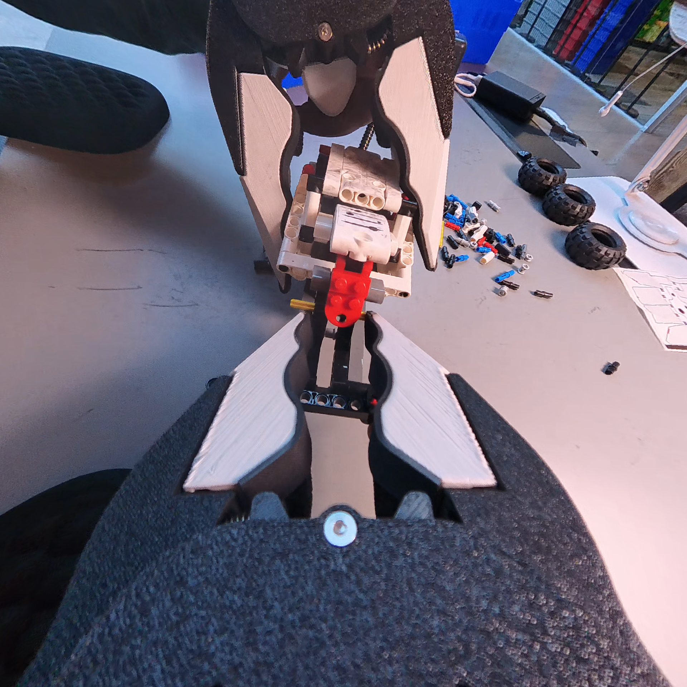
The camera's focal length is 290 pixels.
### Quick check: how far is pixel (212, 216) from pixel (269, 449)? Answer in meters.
0.245

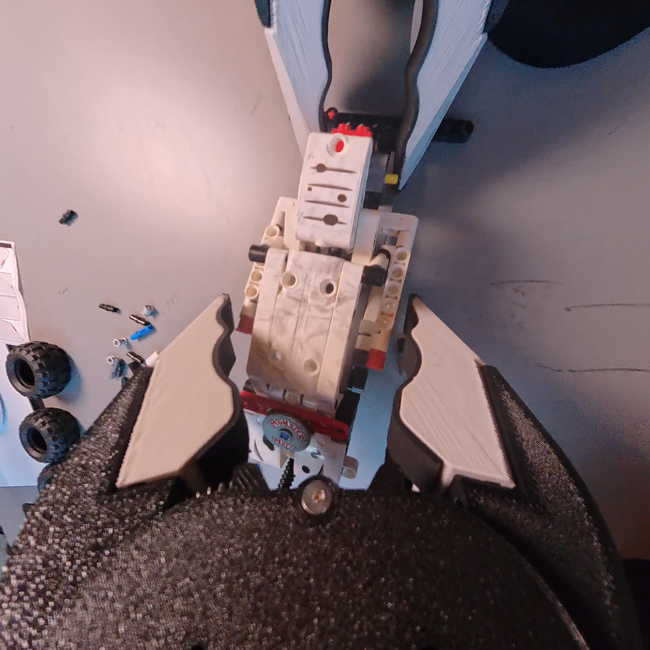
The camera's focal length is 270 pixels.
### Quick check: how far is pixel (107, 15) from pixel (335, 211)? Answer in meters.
0.250

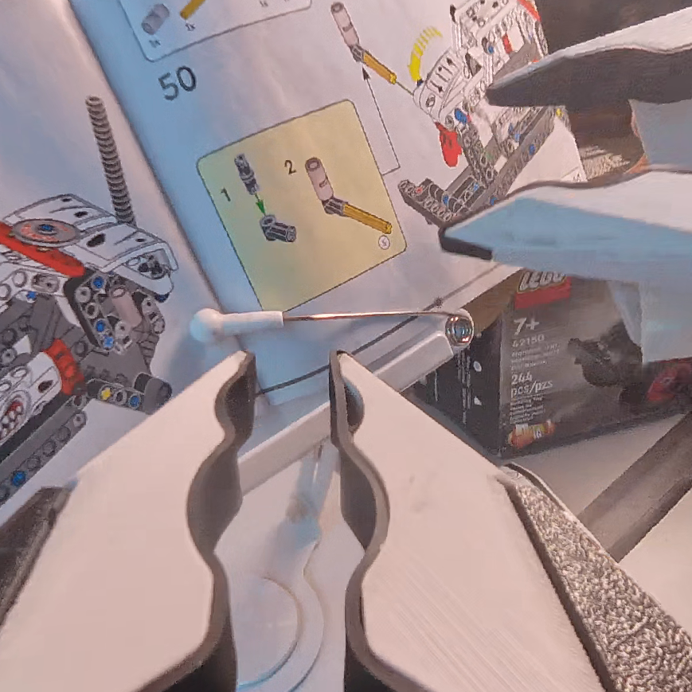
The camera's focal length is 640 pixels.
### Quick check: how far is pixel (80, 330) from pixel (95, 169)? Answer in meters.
0.043

